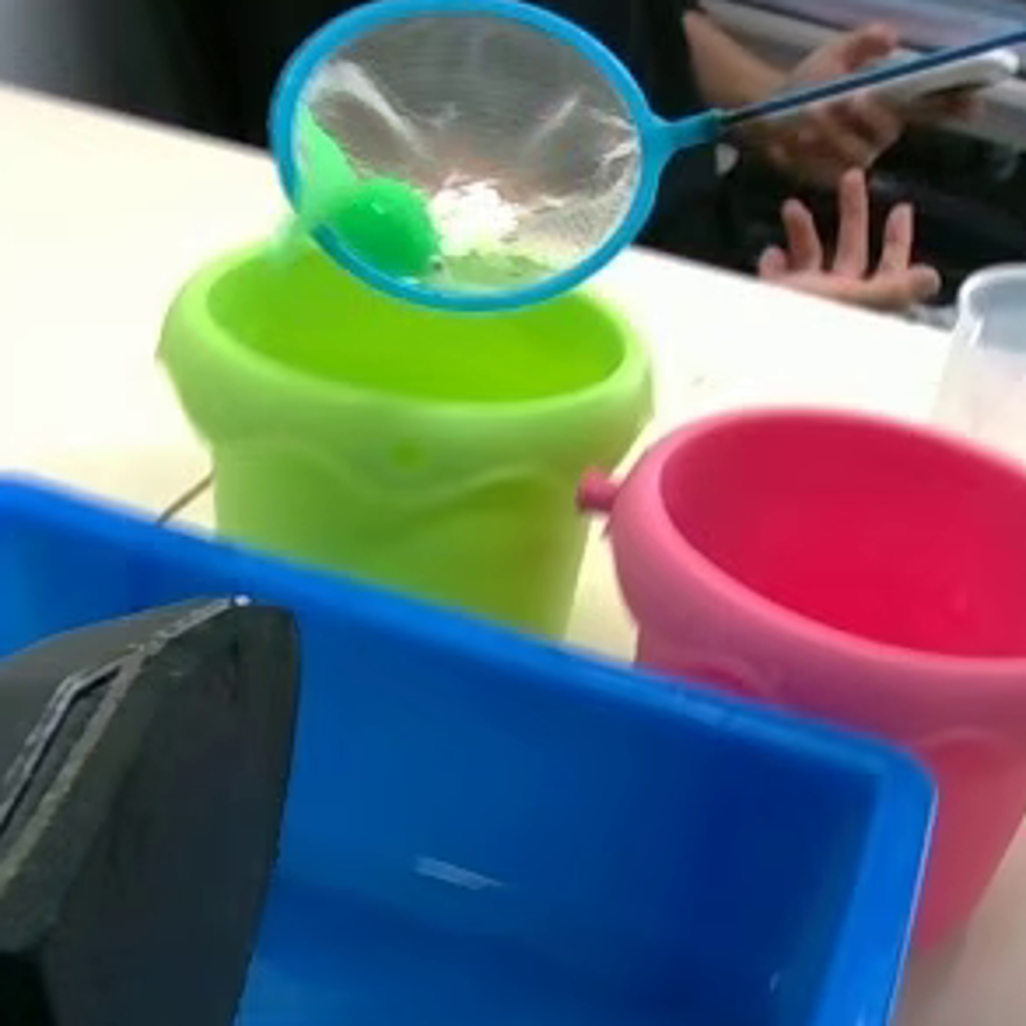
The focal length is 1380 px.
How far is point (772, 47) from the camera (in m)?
0.993
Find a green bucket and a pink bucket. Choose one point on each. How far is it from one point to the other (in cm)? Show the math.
Green bucket: pixel (400, 446), depth: about 27.9 cm
Pink bucket: pixel (870, 576), depth: about 34.0 cm
Offset across the image: about 10.5 cm
Depth offset = 34.0 - 27.9 = 6.1 cm
Distance = sqrt(offset across the image^2 + depth offset^2) = sqrt(10.5^2 + 6.1^2) = 12.1 cm
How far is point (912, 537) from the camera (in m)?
0.332
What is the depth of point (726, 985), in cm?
26.9
